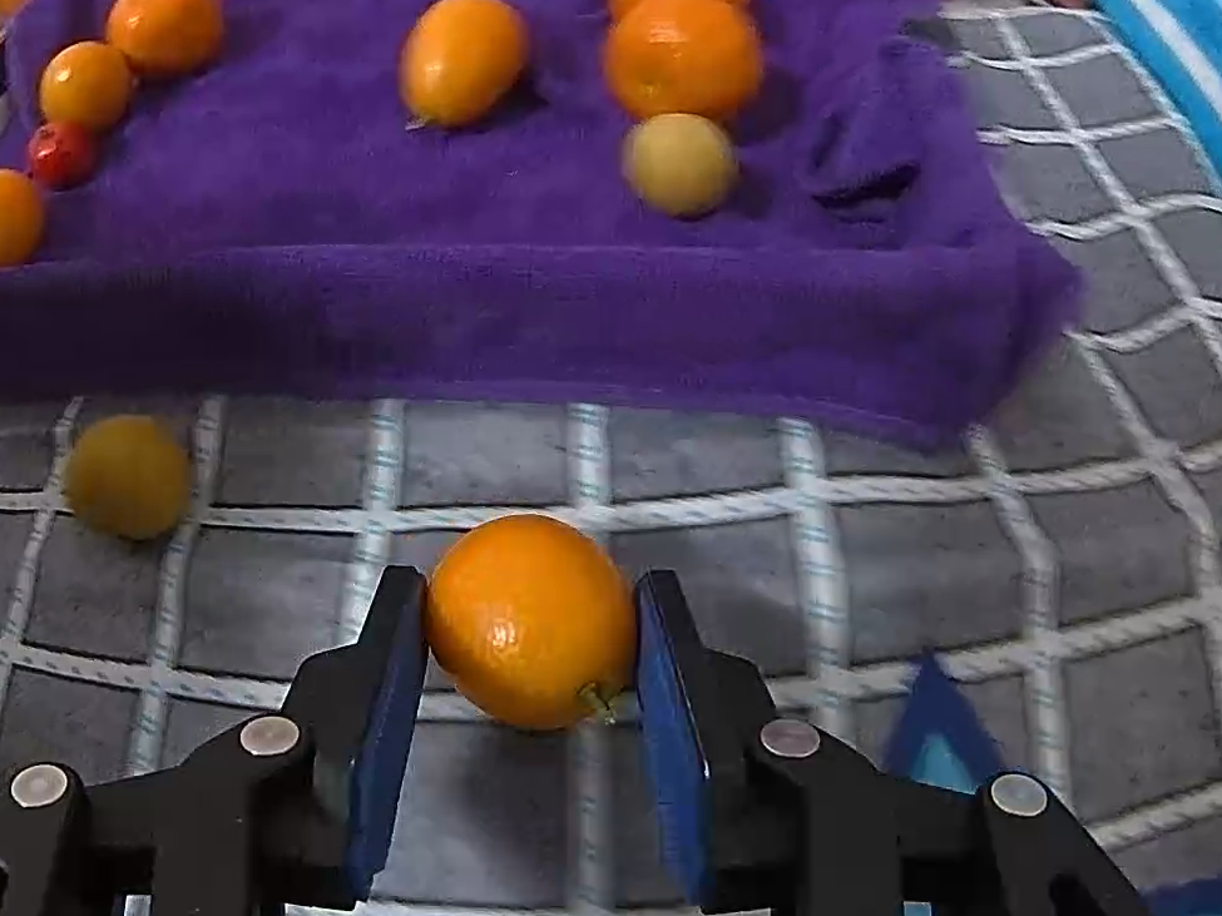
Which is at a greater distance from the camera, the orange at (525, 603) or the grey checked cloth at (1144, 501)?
the grey checked cloth
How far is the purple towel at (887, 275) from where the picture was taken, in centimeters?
approximately 12.6cm
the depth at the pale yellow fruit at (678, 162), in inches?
approximately 6.4in
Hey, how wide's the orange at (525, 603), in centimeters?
approximately 2.8cm
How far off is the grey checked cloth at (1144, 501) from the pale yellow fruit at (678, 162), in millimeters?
approximately 127mm
